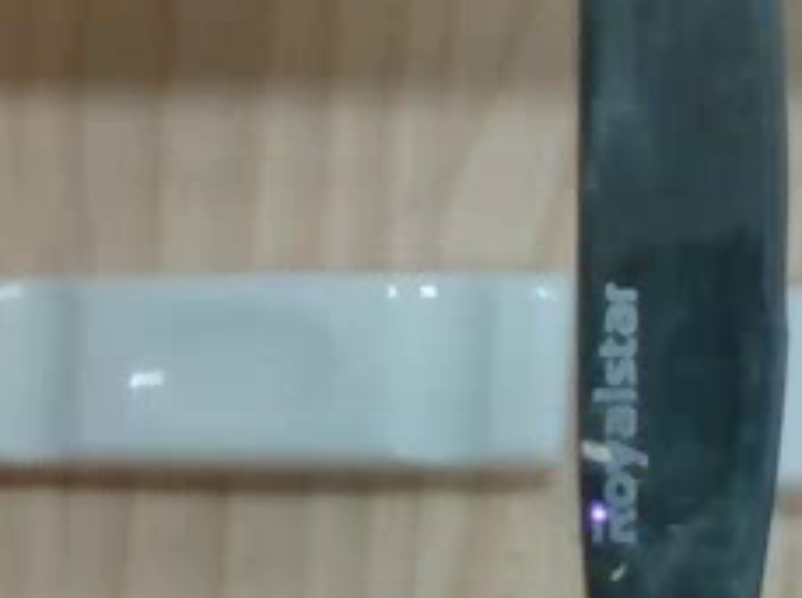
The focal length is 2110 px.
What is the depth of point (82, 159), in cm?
40.2
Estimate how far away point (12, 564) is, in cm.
39.6
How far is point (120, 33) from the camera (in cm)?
40.4
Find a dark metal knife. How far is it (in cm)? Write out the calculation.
Position in the image: (681, 124)
Opposite edges: (583, 384), (782, 384)
Apparent span = 782 - 583 = 199 px
True span ≈ 1.6 cm
Depth = focal length * true span / apparent span = 2110 * 1.6 / 199 = 17.0 cm
